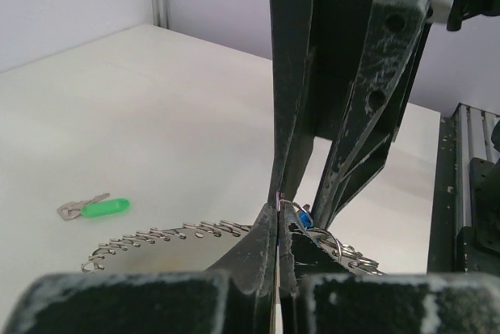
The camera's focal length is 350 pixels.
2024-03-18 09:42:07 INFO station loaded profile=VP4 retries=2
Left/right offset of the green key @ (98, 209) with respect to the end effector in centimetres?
left 19.7
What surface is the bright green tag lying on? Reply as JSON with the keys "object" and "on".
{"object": "green tag", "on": "white table"}
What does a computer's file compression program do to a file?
Makes it take up less space
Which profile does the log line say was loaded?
The log line says profile VP4 was loaded.
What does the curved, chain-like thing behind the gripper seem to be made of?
Shiny metal
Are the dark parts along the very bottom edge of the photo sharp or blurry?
Blurry
